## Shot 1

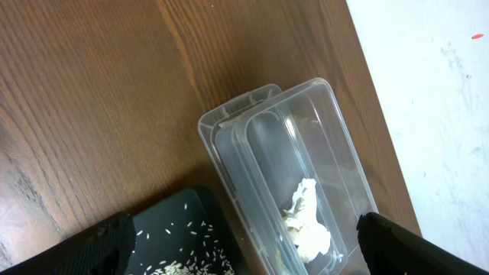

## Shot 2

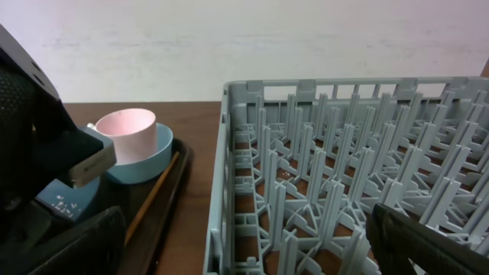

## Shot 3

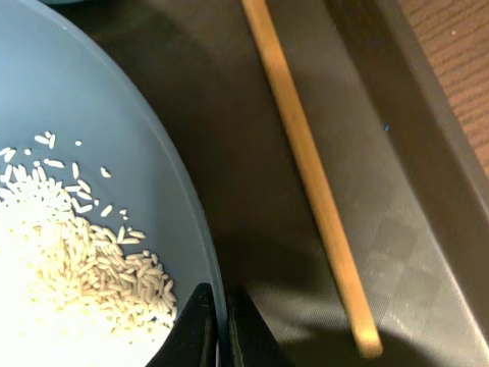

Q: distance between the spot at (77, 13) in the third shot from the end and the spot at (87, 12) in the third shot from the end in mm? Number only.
9

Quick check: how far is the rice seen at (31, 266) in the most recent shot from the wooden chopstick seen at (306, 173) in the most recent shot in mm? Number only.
114

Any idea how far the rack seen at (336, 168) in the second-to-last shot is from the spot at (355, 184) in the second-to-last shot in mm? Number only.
51

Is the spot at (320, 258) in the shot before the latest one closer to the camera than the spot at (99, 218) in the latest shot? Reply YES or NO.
NO

